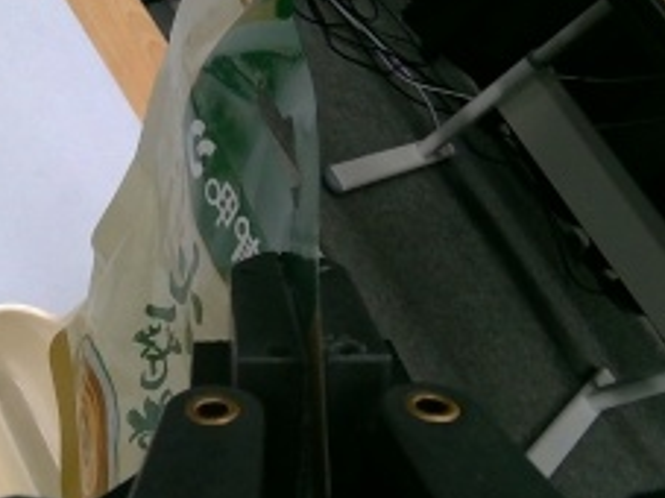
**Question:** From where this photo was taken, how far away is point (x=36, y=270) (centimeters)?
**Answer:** About 30 cm.

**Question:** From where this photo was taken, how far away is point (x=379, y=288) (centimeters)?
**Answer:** About 148 cm.

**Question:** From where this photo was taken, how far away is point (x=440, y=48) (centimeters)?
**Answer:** About 207 cm.

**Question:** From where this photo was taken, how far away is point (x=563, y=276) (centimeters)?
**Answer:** About 196 cm.

